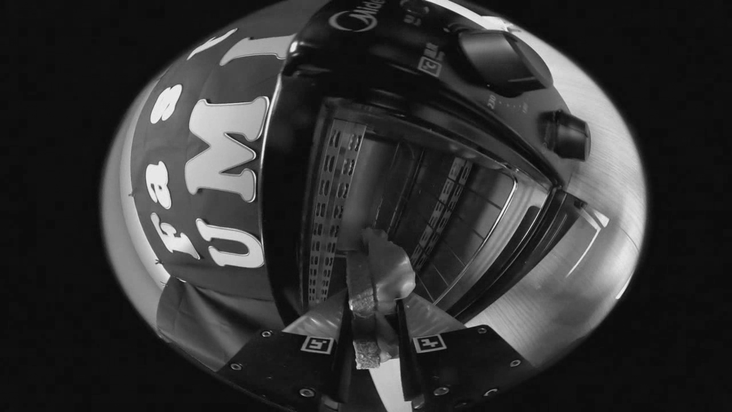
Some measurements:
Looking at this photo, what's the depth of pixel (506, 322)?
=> 115 millimetres
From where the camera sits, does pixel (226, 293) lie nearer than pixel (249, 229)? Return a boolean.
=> false
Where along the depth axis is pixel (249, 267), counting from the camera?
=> 670 millimetres
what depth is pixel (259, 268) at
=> 692 millimetres
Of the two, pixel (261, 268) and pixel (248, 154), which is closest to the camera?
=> pixel (248, 154)
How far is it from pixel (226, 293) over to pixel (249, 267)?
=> 318 millimetres
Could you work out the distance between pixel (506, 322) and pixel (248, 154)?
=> 654 millimetres
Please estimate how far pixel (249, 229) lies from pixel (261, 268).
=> 249 millimetres
